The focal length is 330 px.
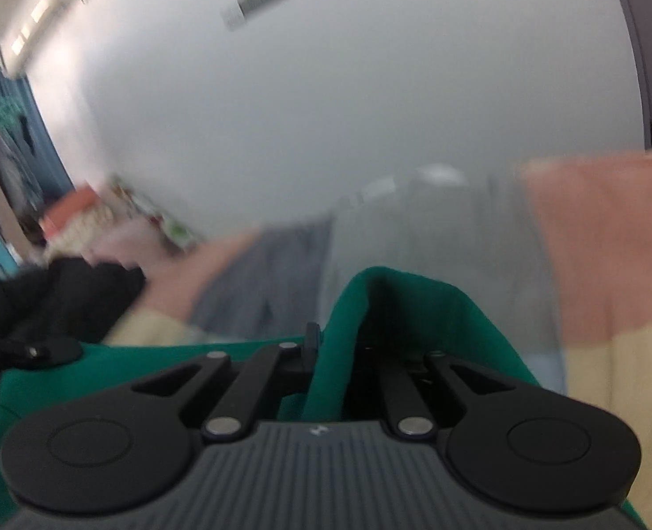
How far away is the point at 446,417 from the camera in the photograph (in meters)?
0.067

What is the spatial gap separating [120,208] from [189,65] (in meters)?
0.828

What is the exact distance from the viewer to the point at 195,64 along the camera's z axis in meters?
1.107

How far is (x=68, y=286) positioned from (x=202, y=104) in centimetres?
112.4

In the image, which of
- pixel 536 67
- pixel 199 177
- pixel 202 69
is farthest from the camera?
pixel 199 177

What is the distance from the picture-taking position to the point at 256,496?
0.131ft

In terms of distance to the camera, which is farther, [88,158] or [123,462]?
[88,158]

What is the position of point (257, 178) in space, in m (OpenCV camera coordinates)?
(-0.297, -0.376, 1.366)

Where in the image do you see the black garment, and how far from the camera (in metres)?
[63,294], 0.349 metres

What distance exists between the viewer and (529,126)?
3.380 feet

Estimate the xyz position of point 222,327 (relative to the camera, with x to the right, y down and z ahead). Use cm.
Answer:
(-8.1, 4.9, 24.5)

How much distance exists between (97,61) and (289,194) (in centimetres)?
126.0

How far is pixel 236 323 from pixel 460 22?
1258 mm

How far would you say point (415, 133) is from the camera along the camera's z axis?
115.0 cm

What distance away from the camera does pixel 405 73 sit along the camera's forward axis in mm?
1029

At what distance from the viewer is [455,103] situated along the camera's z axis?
41.58 inches

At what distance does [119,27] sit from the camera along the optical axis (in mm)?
995

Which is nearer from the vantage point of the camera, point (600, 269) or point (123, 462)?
point (123, 462)
